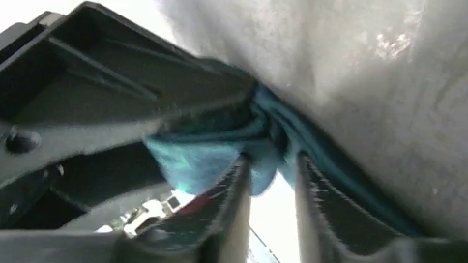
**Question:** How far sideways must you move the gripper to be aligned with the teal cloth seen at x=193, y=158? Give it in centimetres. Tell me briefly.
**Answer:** Just about 3.1 cm left.

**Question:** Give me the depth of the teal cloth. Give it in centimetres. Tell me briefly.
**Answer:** Roughly 14.6 cm from the viewpoint.

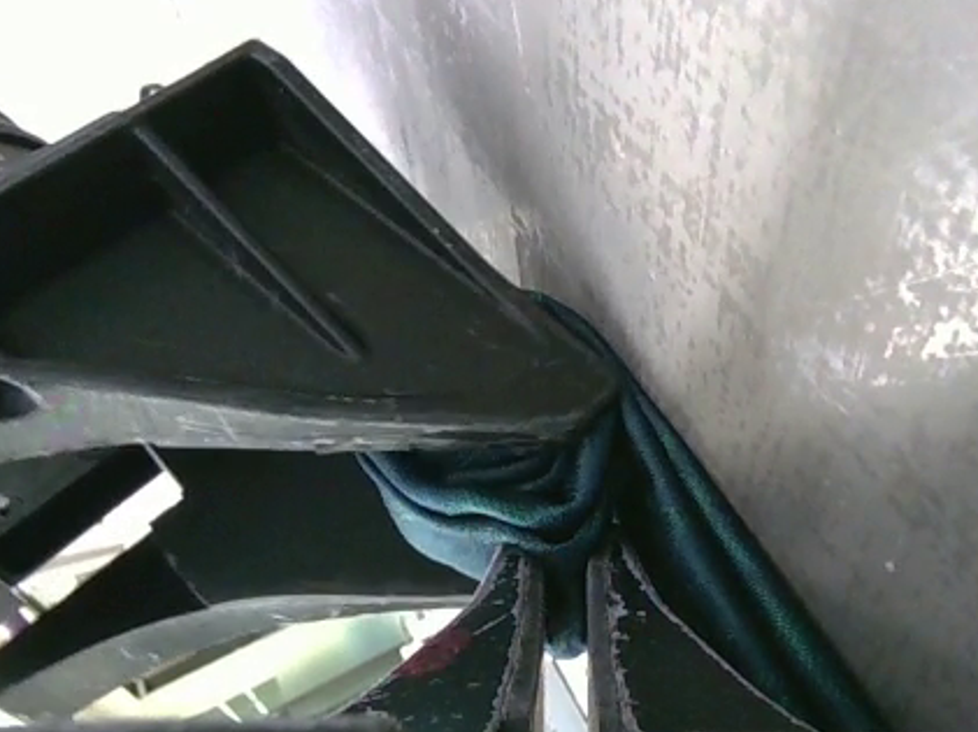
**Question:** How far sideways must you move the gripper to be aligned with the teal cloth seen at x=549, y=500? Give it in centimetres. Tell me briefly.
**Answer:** Just about 0.4 cm left.

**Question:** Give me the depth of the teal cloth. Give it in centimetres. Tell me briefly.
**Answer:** Roughly 12.7 cm from the viewpoint.

